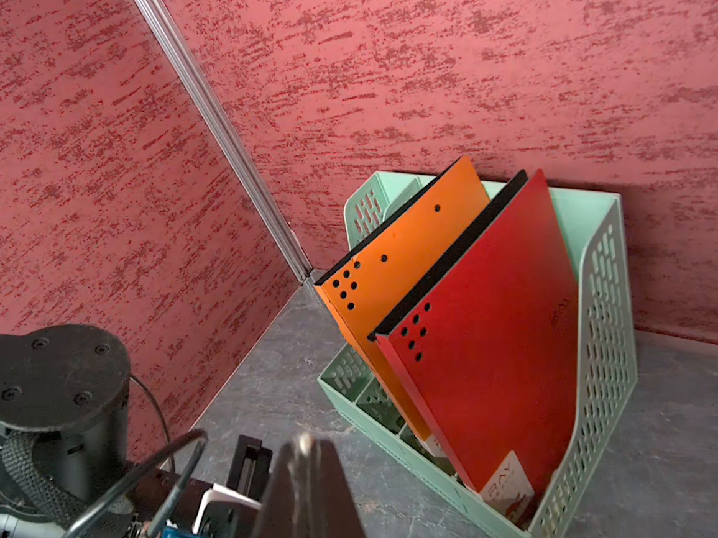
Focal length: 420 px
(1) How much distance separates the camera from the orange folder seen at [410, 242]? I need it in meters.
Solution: 0.483 meters, roughly.
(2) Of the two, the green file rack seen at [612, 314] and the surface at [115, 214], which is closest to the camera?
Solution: The green file rack seen at [612, 314] is nearer.
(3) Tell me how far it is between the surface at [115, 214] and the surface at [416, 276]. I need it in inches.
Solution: roughly 21.7 inches
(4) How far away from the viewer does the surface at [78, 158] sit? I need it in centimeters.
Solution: The camera is 63.8 centimeters from the surface at [78, 158].
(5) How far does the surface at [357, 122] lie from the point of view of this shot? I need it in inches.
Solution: The depth is 25.7 inches.
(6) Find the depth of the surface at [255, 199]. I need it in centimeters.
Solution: The depth is 92.0 centimeters.
